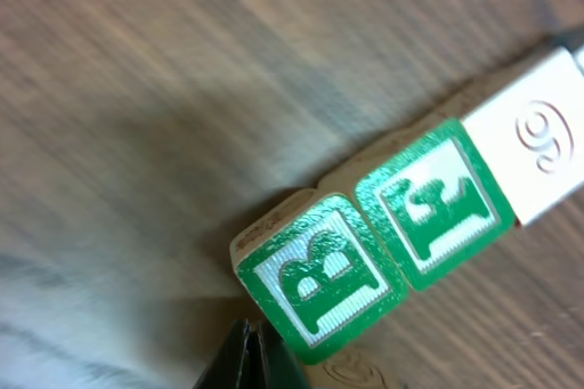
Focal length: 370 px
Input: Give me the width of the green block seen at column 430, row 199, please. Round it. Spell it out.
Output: one inch
